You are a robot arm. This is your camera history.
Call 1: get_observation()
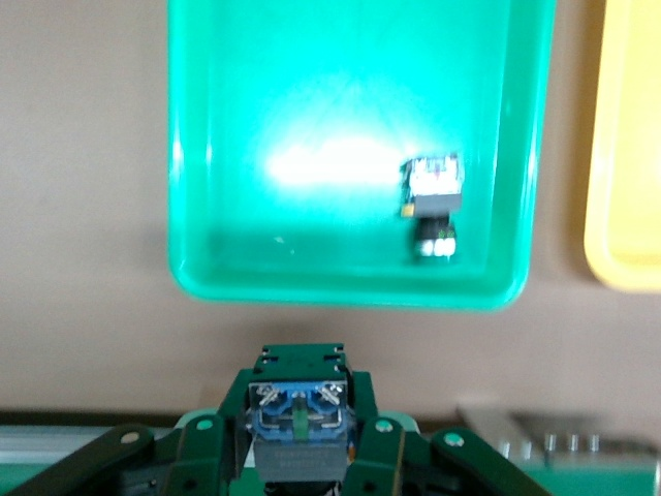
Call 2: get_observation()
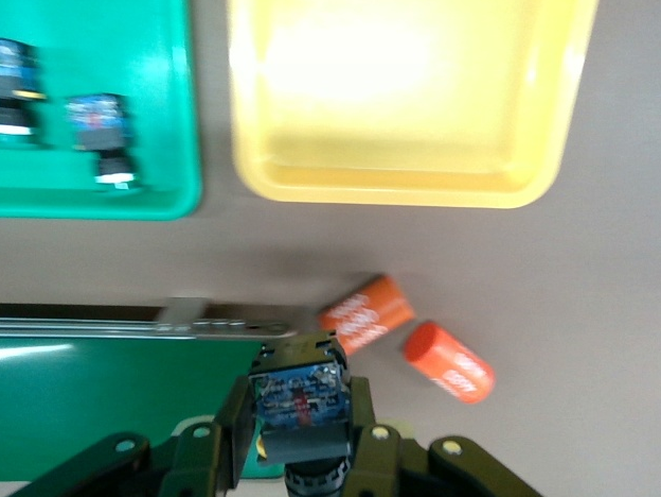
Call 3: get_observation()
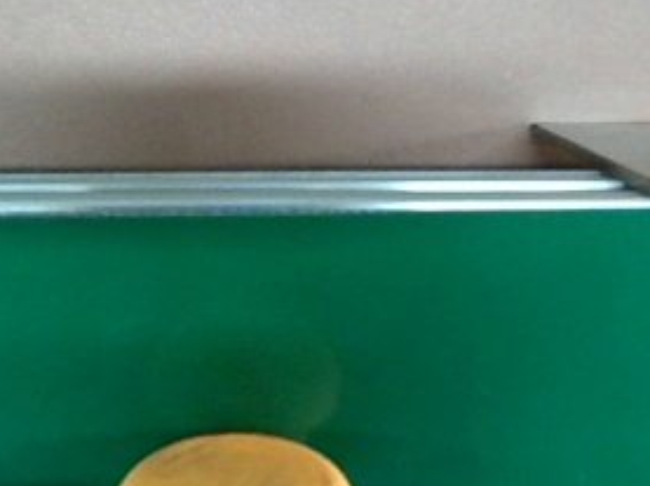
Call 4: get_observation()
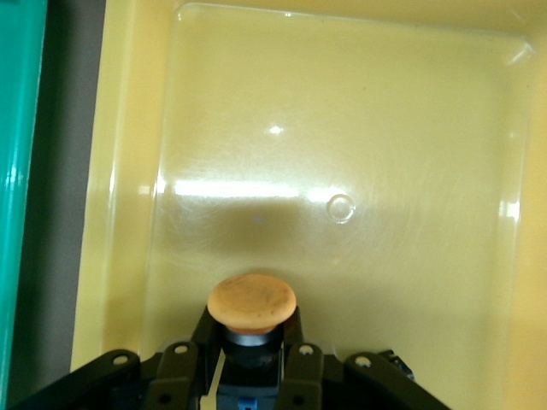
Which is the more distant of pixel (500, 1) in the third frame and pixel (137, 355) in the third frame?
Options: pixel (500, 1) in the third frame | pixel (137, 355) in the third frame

pixel (500, 1) in the third frame

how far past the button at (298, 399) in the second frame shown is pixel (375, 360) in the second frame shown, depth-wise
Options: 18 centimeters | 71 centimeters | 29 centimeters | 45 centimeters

29 centimeters

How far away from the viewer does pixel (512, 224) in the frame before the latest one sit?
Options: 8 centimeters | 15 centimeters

15 centimeters

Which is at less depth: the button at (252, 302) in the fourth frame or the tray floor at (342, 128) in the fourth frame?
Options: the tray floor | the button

the button

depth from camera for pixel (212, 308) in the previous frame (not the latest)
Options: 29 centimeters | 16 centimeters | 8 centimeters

16 centimeters

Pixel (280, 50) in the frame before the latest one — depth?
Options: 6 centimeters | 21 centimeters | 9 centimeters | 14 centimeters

21 centimeters

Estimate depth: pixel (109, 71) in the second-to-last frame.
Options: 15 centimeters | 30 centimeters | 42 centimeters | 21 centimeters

21 centimeters

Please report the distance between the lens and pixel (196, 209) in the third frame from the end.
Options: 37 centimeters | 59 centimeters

37 centimeters

